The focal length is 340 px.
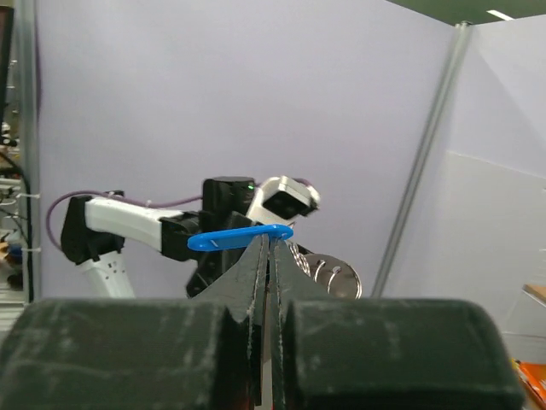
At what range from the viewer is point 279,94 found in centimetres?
81.3

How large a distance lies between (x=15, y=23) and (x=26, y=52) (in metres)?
0.049

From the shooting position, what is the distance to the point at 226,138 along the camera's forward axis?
0.816 m

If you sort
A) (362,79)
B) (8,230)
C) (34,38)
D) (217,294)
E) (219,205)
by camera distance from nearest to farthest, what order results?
(217,294), (219,205), (34,38), (362,79), (8,230)

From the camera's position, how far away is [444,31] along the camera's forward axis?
873 millimetres

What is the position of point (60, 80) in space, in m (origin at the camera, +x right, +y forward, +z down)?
(-0.437, 0.677, -0.253)

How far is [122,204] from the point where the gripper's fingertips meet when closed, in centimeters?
46.1

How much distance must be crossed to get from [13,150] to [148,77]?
322 mm

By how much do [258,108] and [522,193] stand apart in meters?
0.637

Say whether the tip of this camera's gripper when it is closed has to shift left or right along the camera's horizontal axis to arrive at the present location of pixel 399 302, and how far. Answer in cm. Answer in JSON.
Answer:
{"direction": "right", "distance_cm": 1.6}

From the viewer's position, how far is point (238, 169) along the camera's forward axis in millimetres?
852

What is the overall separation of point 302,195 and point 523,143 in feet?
2.210

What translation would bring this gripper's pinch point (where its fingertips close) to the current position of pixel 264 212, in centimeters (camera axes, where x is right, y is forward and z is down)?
(-0.8, 22.5, -0.9)

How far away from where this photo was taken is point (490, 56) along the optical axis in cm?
82.2

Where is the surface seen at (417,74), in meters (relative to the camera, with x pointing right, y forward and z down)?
(0.388, 0.898, -0.351)

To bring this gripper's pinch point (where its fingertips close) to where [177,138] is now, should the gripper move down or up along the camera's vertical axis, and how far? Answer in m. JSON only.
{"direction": "up", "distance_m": 0.172}

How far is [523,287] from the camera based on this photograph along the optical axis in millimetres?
726

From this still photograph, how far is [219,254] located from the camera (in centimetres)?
33.9

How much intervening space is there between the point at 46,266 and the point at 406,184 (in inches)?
39.40

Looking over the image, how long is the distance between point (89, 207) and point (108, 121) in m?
0.262

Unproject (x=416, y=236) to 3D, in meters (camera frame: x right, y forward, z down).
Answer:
(0.437, 1.021, 0.097)

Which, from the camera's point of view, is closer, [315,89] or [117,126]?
[117,126]

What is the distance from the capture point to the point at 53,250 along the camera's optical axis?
2.572ft

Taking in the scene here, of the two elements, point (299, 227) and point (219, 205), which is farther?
point (299, 227)

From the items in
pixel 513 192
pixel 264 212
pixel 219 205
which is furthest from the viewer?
pixel 513 192

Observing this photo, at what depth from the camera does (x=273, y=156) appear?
86.7 centimetres

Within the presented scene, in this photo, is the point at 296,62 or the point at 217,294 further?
the point at 296,62
